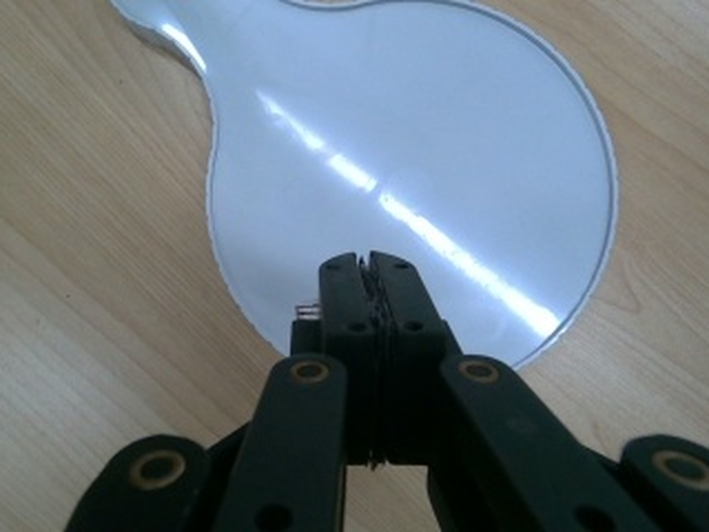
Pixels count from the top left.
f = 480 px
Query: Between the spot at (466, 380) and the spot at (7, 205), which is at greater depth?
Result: spot at (7, 205)
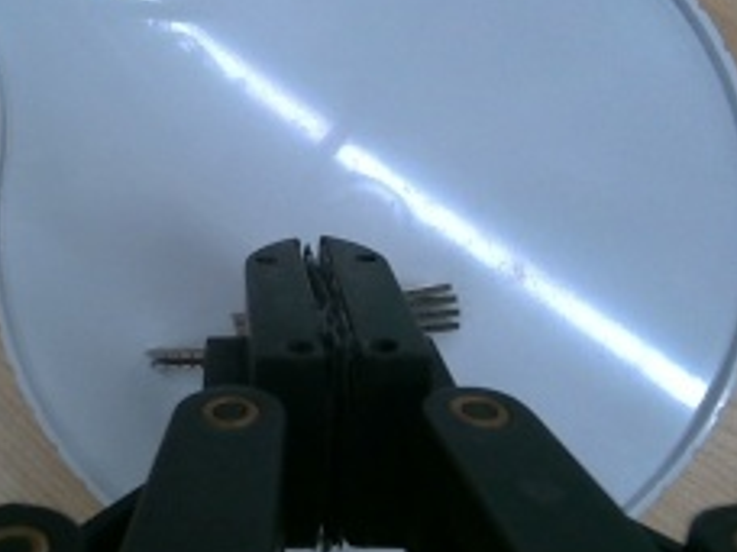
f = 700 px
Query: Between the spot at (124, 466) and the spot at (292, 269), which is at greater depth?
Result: spot at (124, 466)
